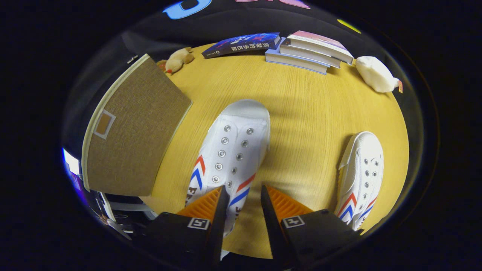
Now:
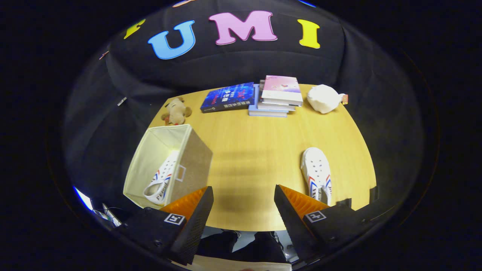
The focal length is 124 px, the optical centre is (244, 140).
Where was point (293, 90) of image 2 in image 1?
[337, 45]
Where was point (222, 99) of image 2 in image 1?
[231, 42]
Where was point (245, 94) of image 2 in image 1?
[264, 37]
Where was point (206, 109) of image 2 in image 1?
[208, 54]
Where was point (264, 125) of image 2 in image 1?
[287, 76]
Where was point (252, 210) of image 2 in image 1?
hidden
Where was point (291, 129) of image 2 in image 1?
[331, 92]
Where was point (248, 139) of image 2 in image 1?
[254, 91]
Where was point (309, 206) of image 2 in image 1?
on the gripper
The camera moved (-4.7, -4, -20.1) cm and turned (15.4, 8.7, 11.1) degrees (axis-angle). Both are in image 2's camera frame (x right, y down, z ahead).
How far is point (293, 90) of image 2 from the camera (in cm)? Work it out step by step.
In image 1: (337, 45)
Lens distortion: too large to triangulate
Depth ≈ 46.0 cm
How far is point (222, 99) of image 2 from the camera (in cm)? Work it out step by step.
In image 1: (231, 42)
Lens distortion: too large to triangulate
Depth ≈ 54.6 cm
